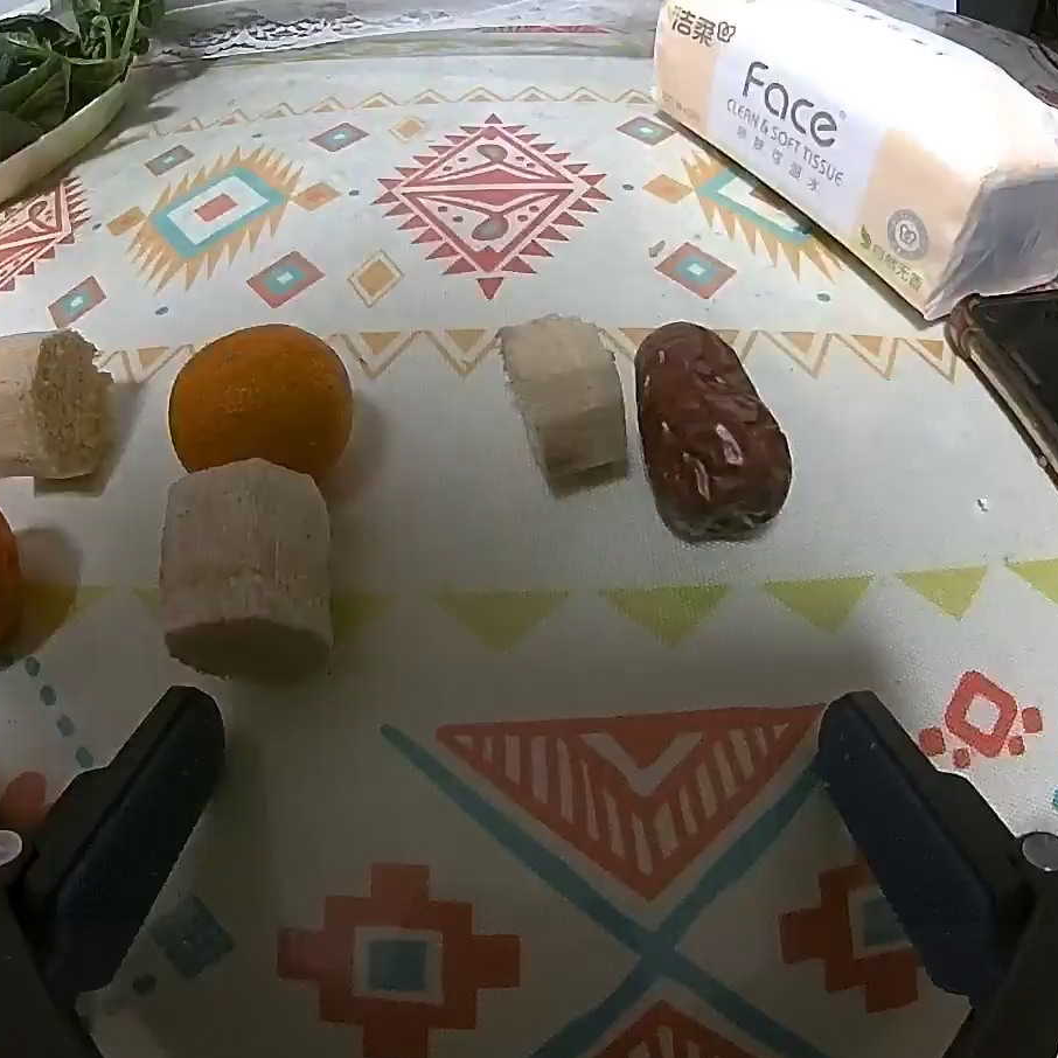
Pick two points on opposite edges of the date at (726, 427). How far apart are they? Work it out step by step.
True size: about 2.5 cm
Opposite edges: (640, 442), (776, 419)
Size in the image = sqrt((776 - 640)^2 + (442 - 419)^2) = 138 px
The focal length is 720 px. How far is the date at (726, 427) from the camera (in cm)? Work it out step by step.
Depth = focal length * true size / size in the image = 720 * 2.5 / 138 = 13.0 cm
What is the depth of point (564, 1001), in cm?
8.8
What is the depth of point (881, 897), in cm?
9.4
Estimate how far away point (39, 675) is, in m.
0.117
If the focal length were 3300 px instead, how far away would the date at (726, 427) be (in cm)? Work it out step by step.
Depth = focal length * true size / size in the image = 3300 * 2.5 / 138 = 59.8 cm
